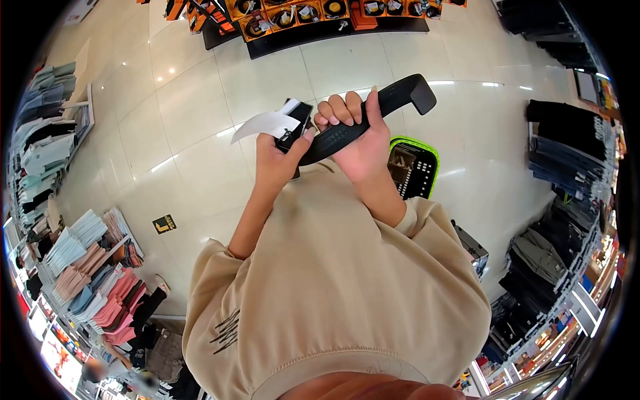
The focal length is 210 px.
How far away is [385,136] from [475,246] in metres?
1.67

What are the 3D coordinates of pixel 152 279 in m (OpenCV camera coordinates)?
(-2.038, 0.918, 1.819)

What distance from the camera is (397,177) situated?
1412 mm

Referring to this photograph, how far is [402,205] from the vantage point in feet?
1.17

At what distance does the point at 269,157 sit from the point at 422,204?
31.6cm

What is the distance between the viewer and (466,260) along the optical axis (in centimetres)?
25.1

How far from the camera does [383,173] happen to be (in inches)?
11.35

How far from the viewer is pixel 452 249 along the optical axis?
274 mm

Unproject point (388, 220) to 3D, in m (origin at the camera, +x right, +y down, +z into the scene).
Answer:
(0.127, 0.029, 0.352)

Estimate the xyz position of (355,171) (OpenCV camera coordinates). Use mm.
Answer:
(55, -47, 291)

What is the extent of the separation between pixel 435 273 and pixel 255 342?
23.6 cm

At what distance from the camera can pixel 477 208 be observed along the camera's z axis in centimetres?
189.6

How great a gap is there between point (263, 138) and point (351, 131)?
0.402 ft

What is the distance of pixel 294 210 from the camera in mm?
375

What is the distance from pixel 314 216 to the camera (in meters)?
0.35

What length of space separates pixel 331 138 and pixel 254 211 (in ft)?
0.53

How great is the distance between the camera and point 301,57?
3.685 feet
